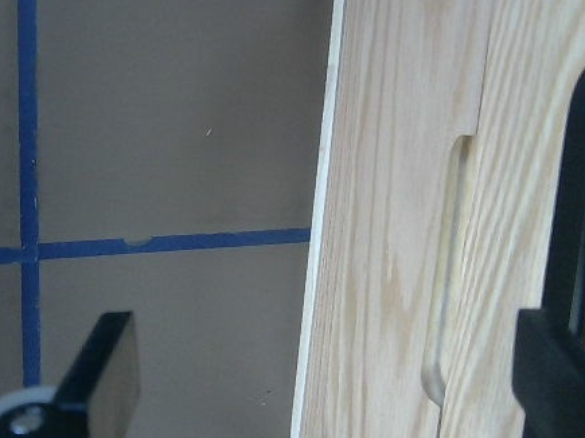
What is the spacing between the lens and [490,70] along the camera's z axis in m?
0.258

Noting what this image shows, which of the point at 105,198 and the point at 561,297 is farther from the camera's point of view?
the point at 105,198

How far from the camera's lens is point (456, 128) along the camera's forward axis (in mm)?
283

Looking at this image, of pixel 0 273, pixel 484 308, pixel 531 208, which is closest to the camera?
pixel 531 208

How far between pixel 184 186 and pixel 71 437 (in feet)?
0.974

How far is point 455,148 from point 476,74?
0.034 m

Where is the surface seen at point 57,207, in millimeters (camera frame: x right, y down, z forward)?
(-137, -7, 364)

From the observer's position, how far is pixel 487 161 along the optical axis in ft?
0.852

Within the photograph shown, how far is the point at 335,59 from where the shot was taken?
0.401 metres

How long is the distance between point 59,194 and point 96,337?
0.834 feet

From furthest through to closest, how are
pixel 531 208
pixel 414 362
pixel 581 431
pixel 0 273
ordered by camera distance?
pixel 0 273, pixel 414 362, pixel 531 208, pixel 581 431

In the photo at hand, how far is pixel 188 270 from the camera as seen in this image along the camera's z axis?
1.315 feet

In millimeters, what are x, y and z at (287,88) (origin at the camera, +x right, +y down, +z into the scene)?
(-4, -85, 403)

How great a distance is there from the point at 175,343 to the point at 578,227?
288 mm

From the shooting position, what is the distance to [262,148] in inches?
15.91

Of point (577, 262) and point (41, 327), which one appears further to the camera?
point (41, 327)

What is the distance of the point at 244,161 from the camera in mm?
401

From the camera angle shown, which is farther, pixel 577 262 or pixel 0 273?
pixel 0 273

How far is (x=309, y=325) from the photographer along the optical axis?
0.426 metres

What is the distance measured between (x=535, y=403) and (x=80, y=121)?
299 millimetres

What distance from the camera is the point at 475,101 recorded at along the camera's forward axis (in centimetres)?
27.1

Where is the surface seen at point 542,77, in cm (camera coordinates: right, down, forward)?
(9.3, -5.3, 23.2)

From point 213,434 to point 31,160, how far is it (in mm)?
214
